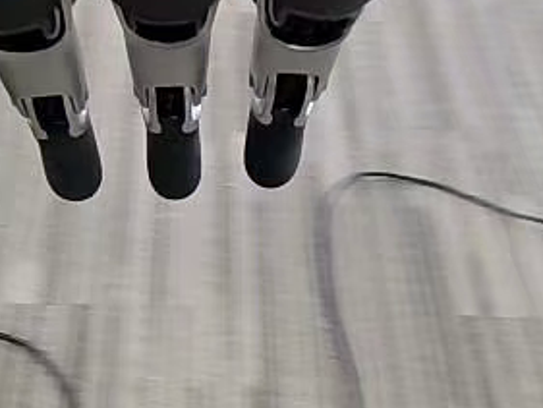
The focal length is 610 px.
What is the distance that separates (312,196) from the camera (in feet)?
2.609

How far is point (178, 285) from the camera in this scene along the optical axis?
0.714 m

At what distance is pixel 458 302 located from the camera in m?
0.755

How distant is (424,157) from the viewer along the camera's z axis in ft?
2.758

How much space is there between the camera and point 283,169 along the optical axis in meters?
0.154

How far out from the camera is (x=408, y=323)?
0.736m

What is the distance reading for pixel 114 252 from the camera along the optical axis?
0.721 meters

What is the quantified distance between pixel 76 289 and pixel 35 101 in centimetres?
61.0

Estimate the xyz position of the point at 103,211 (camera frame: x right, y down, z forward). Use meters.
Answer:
(-0.209, 0.010, 0.740)

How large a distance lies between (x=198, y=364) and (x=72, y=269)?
18.4cm

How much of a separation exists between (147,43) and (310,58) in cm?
2.9

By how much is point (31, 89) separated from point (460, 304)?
2.322ft

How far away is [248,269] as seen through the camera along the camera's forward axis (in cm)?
73.4

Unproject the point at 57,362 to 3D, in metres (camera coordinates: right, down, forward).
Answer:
(-0.235, 0.173, 0.655)

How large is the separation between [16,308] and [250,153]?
608 millimetres

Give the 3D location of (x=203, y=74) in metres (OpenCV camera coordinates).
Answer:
(-0.015, -0.029, 0.133)

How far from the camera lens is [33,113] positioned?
0.127 meters

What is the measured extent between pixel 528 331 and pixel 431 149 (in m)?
0.260
